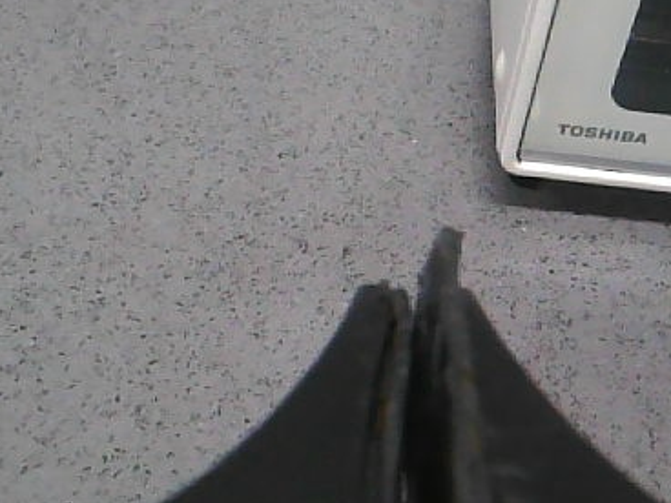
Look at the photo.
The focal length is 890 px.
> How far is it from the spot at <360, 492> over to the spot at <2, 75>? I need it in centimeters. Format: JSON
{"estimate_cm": 45.5}
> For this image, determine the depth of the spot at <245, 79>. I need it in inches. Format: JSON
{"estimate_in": 19.2}
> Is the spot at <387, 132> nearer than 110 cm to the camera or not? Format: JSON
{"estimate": true}
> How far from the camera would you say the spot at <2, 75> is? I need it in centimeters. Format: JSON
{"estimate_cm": 47.8}
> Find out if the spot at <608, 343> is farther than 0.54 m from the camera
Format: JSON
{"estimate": false}
